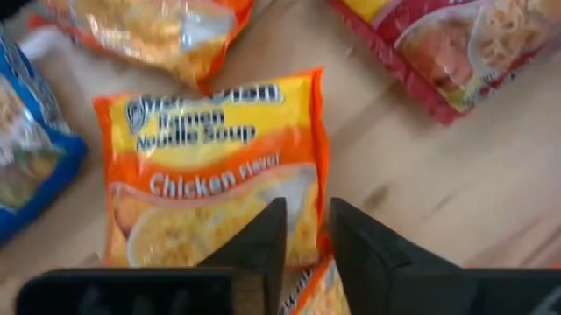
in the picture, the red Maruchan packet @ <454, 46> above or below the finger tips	Above
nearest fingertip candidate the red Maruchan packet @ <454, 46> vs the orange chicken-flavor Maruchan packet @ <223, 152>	The orange chicken-flavor Maruchan packet
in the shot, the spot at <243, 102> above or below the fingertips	Above
